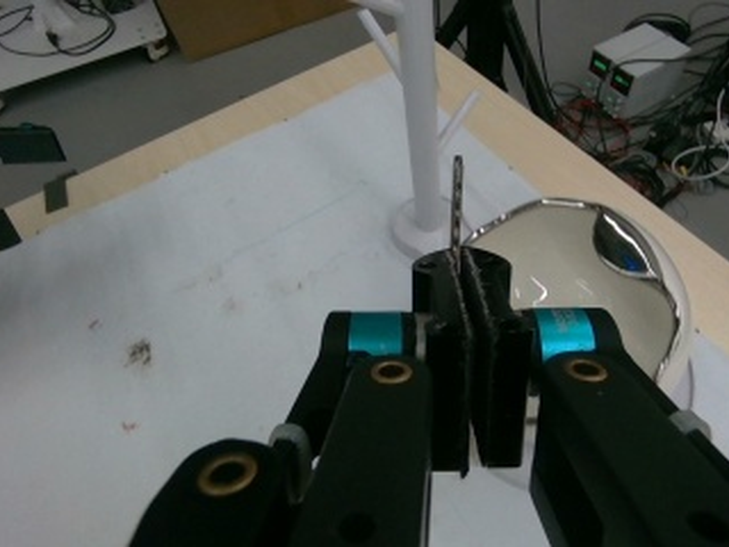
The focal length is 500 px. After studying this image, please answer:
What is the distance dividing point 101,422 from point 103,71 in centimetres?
187.4

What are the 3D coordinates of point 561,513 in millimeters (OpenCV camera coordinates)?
(28, 34, 68)

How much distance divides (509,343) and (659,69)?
152.4cm

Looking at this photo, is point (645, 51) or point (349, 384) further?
point (645, 51)

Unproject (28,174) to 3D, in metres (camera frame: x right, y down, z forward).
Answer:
(-1.015, -0.301, 1.582)

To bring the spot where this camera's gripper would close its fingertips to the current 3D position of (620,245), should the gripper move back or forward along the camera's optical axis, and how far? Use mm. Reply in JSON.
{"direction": "forward", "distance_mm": 125}

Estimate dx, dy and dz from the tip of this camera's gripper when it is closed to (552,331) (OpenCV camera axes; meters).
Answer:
(0.014, 0.004, -0.029)

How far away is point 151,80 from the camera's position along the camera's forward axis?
5.873 feet

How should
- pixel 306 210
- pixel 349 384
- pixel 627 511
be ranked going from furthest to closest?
pixel 306 210, pixel 349 384, pixel 627 511

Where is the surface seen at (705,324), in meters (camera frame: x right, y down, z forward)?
(0.251, 0.038, 0.343)

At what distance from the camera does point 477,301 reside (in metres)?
0.090

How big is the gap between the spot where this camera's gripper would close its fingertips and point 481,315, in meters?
0.026

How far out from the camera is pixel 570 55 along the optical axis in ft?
5.326

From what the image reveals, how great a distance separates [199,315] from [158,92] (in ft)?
5.253

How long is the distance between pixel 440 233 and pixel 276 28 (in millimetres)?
1753

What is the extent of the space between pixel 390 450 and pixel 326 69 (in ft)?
1.980

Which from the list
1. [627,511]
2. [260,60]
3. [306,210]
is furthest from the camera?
[260,60]

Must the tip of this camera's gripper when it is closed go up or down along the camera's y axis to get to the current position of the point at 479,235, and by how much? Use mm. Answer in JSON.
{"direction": "up", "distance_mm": 29}

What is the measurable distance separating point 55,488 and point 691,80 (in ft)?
5.718

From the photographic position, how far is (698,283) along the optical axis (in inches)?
14.27

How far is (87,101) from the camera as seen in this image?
1.767 m

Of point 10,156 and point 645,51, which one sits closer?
point 10,156

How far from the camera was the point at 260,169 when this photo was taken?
18.97 inches

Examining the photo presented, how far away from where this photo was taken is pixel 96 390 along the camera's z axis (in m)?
0.373

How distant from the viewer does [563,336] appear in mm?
81

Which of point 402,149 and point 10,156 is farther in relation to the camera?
point 402,149

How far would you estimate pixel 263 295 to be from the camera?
0.398 m
